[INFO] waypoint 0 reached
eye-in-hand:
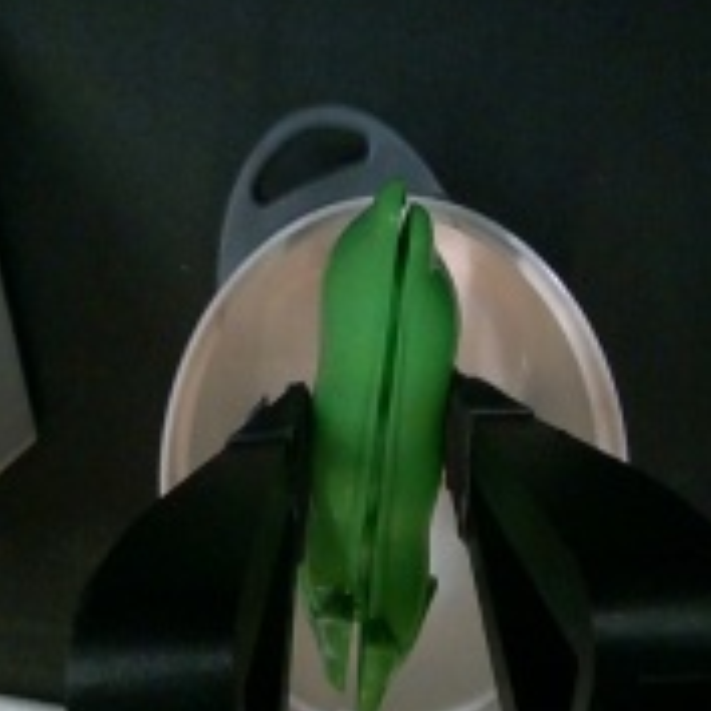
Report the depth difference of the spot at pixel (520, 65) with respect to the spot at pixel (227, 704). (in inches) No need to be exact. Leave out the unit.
6

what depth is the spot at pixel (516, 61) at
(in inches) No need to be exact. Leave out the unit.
9

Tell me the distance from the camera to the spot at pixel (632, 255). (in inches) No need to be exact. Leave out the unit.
9

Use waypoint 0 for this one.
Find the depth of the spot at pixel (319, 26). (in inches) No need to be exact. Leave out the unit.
9

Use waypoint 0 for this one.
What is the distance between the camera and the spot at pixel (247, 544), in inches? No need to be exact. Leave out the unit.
3

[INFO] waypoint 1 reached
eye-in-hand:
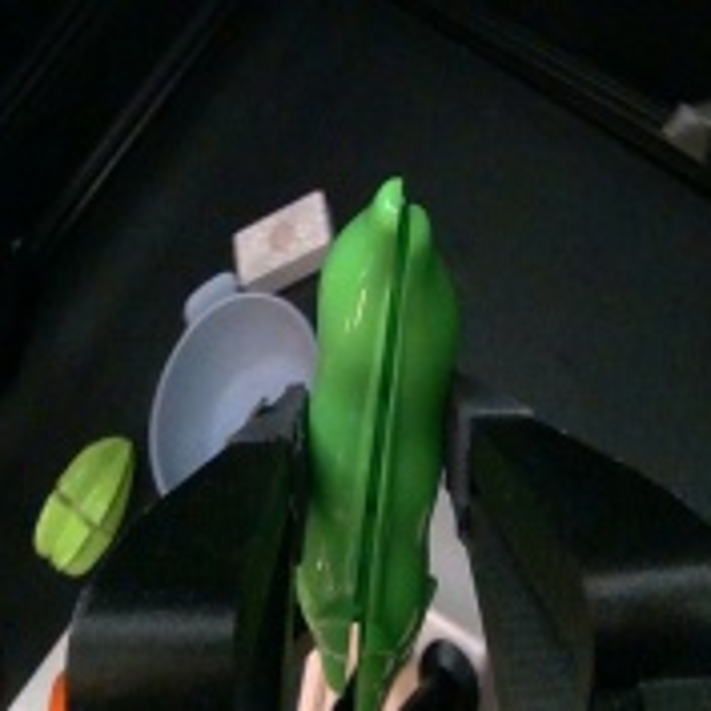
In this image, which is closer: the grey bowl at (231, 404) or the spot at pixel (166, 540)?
spot at pixel (166, 540)

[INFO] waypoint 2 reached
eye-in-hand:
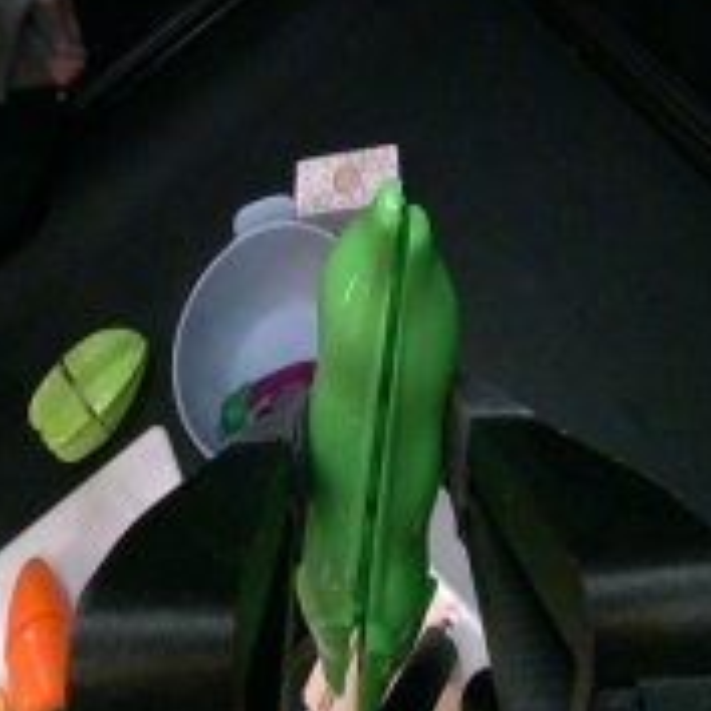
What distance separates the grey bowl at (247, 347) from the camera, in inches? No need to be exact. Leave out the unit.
14

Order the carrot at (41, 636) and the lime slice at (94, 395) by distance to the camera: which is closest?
carrot

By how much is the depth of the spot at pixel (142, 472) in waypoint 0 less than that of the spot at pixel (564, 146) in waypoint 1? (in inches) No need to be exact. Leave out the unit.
5

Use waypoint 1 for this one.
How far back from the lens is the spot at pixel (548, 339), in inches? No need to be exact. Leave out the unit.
14

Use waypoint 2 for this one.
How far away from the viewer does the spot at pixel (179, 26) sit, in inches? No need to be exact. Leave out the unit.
19

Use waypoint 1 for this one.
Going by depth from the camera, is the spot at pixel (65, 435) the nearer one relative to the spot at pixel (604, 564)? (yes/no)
no

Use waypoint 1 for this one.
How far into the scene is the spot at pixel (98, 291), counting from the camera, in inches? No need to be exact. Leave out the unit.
19

